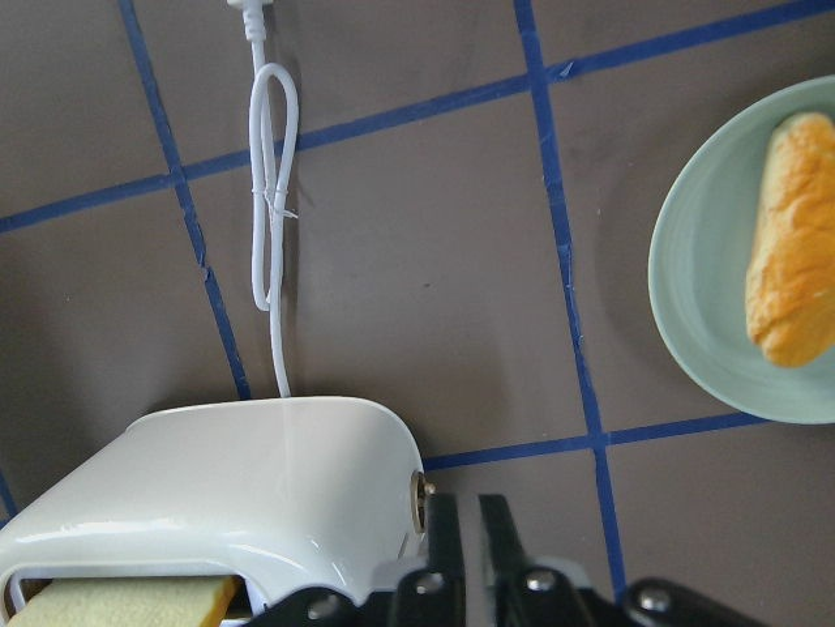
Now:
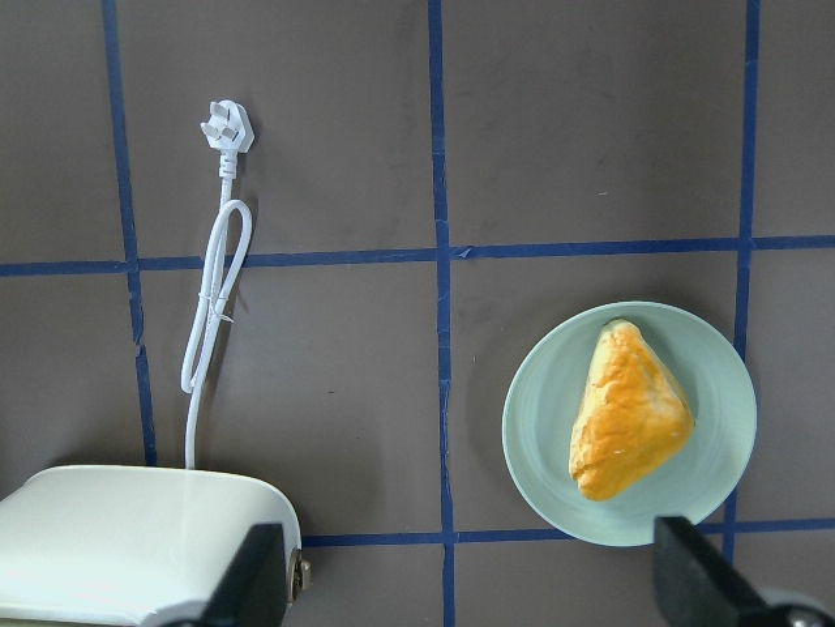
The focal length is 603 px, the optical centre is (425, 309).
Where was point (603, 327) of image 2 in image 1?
[774, 129]
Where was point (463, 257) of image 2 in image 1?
[565, 77]
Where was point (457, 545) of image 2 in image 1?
[609, 448]
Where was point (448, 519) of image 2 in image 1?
[594, 418]
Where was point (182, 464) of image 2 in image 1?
[276, 393]
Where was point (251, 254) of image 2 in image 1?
[303, 132]
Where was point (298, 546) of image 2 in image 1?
[419, 469]
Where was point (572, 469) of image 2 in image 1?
[752, 331]
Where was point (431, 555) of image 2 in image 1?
[579, 464]
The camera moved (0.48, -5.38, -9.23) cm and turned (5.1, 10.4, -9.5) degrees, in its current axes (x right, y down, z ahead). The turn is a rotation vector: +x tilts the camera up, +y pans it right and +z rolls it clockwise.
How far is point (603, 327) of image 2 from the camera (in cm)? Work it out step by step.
In image 1: (774, 129)
Lens distortion: small
With the camera's turn undone = (774, 129) rotated by (-5.1, -10.4, 9.5) degrees = (654, 243)
Parallax in y = 243 − 327 = -84 px
Pixels from centre = 243 − 309 = -66 px
Depth = (focal length × move down − pixels from centre × move ahead) / parallax = (603 × (-5.38) − (-66) × (-9.23)) / (-84) = (-3244.14 − 609.18) / (-84) = -3853.32 / (-84) = 45.9 cm
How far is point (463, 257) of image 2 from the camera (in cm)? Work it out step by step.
In image 1: (565, 77)
Lens distortion: small
With the camera's turn undone = (565, 77) rotated by (-5.1, -10.4, 9.5) degrees = (481, 158)
Parallax in y = 158 − 257 = -99 px
Pixels from centre = 158 − 309 = -151 px
Depth = (focal length × move down − pixels from centre × move ahead) / parallax = (603 × (-5.38) − (-151) × (-9.23)) / (-99) = (-3244.14 − 1393.73) / (-99) = -4637.87 / (-99) = 46.8 cm
